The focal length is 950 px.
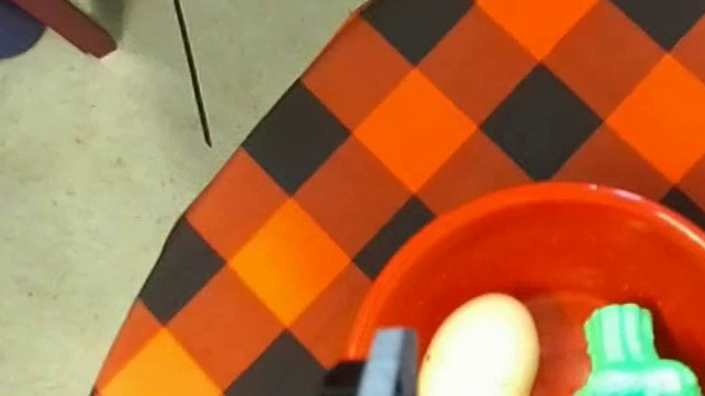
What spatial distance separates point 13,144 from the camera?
4.698 feet

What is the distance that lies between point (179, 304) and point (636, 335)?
219 mm

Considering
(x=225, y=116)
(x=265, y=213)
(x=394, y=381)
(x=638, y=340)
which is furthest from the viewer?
(x=225, y=116)

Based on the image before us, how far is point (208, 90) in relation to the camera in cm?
136.7

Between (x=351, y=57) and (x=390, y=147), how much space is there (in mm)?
48

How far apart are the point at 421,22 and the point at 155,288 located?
6.95 inches

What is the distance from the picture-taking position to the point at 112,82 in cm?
140.7

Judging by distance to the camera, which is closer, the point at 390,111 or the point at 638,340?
the point at 638,340

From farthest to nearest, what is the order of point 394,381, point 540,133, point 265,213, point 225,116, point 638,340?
1. point 225,116
2. point 265,213
3. point 540,133
4. point 638,340
5. point 394,381

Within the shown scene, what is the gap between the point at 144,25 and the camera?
141.1 centimetres

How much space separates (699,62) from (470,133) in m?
0.11

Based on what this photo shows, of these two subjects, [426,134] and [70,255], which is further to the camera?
[70,255]

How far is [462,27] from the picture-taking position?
44.2 centimetres

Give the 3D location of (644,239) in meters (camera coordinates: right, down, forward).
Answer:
(0.113, 0.016, 0.359)

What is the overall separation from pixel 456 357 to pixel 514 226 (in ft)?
0.19

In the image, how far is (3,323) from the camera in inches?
54.47

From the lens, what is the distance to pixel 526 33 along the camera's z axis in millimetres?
432

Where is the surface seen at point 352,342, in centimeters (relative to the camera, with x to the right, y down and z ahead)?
(0.0, 5.7, 37.6)

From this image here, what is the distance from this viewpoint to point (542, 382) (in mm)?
395

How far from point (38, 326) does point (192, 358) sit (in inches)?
38.86

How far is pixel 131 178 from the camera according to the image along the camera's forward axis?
4.492 feet

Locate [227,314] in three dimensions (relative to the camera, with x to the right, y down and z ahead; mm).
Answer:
(-56, 54, 451)

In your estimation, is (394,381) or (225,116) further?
(225,116)
